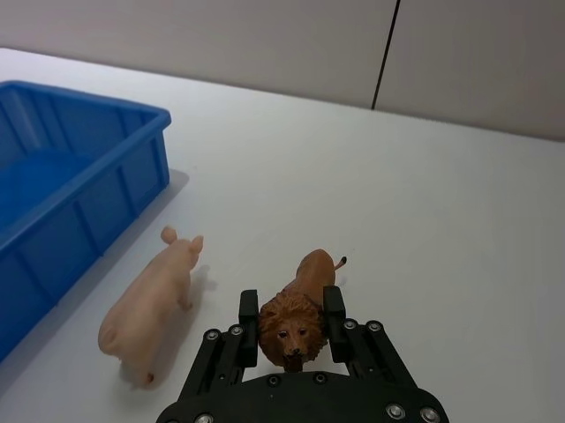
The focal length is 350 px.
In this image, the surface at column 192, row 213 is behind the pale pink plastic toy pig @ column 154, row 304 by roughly 12.6 cm.
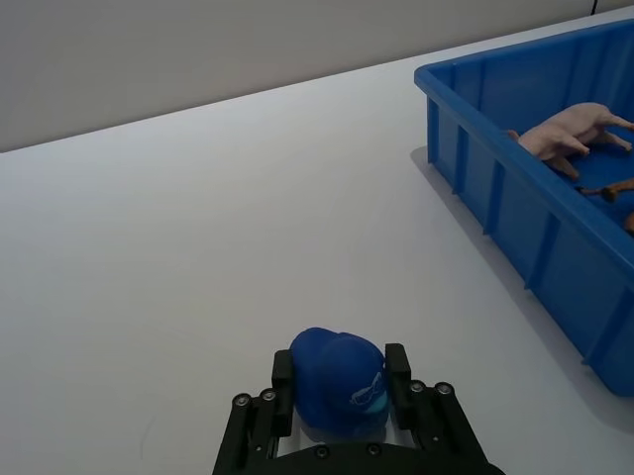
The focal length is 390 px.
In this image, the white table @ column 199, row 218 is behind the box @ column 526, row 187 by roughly 13.1 cm.
